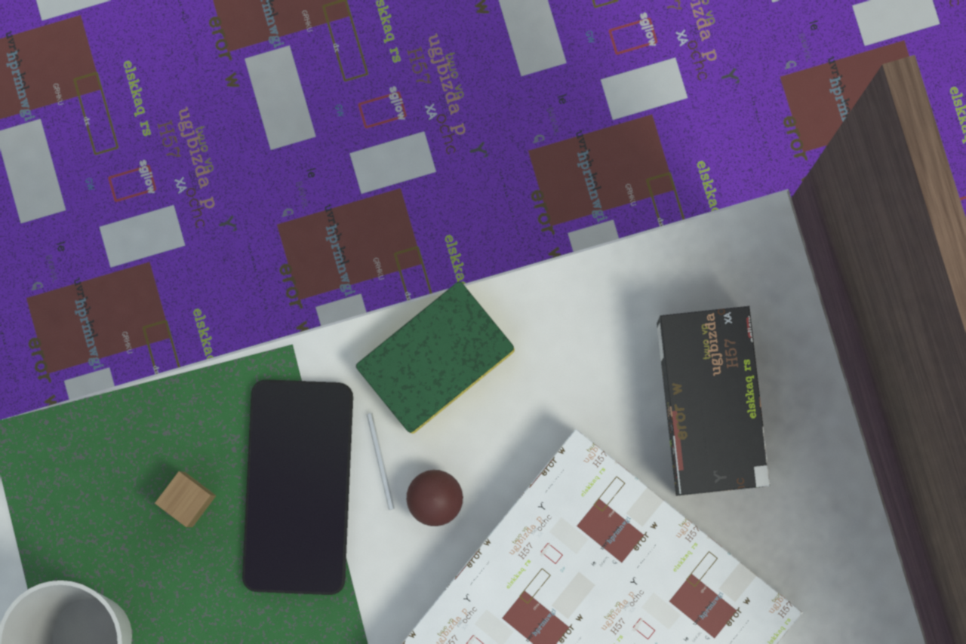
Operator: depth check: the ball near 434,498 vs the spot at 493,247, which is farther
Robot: The spot at 493,247
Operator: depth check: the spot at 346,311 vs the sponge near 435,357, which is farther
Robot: The spot at 346,311
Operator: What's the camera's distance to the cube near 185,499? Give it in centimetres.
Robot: Around 179 cm
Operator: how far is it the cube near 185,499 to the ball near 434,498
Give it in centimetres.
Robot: Around 19 cm
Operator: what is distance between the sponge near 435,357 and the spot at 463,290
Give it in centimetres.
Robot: Around 5 cm
